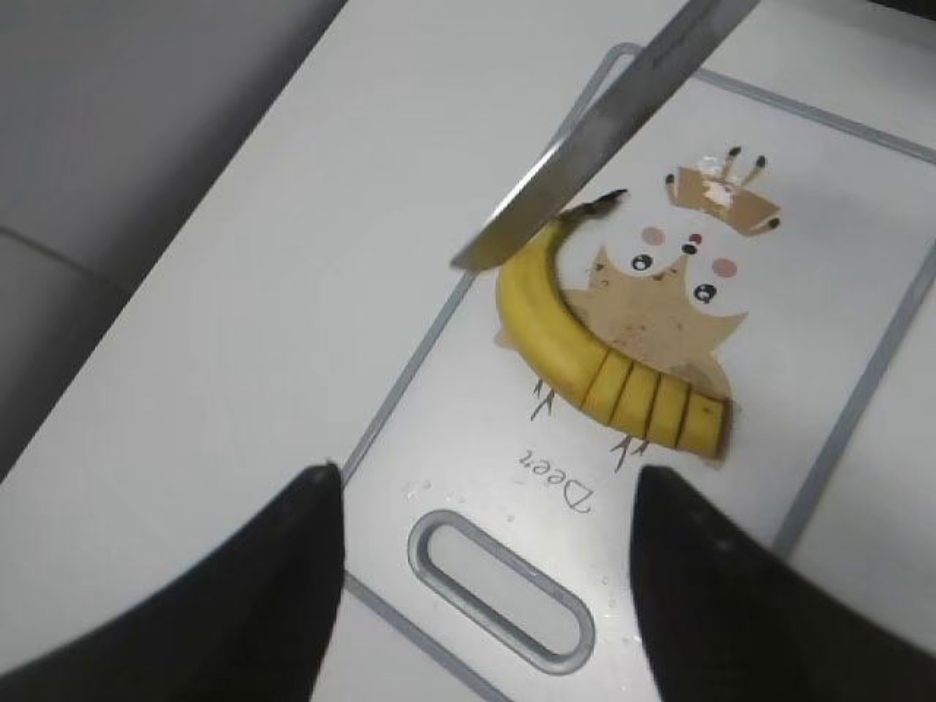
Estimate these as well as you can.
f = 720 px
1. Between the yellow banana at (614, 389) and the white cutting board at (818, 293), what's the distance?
122 mm.
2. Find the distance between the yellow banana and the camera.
366 mm.
